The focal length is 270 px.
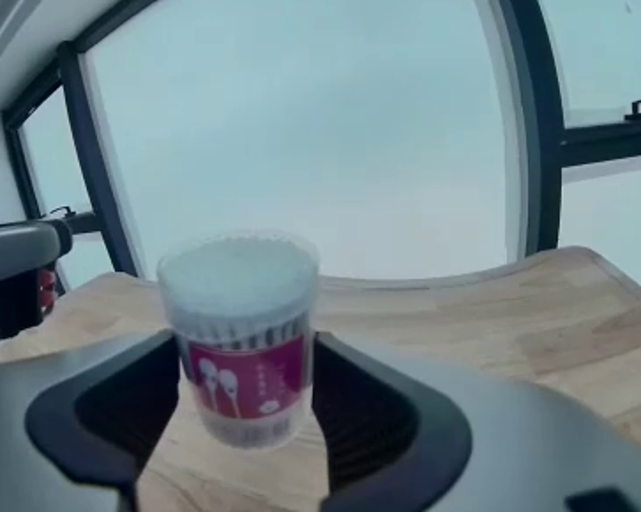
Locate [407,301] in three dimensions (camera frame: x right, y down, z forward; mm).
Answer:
(153, 80, 485)

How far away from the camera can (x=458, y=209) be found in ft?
2.76

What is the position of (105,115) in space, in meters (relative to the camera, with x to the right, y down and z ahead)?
(-0.953, -0.618, 0.835)

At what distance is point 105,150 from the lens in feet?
2.95

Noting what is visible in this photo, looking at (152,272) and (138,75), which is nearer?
(138,75)

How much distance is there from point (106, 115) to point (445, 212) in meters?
1.43

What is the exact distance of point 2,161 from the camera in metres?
0.86

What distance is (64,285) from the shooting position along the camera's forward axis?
136.0cm

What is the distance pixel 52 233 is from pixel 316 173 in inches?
31.32

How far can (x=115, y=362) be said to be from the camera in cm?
6.1

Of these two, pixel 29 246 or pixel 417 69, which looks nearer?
pixel 29 246

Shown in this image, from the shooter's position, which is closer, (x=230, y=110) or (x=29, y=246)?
(x=29, y=246)

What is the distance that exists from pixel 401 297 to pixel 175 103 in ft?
3.17

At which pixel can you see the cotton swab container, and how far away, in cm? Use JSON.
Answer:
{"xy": [241, 355], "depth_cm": 8.0}

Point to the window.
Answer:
(306,78)

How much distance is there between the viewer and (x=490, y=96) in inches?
26.74

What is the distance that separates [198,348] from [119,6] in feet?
4.28

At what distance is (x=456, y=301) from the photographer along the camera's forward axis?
46.0 cm

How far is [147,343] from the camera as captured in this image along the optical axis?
3.10 inches
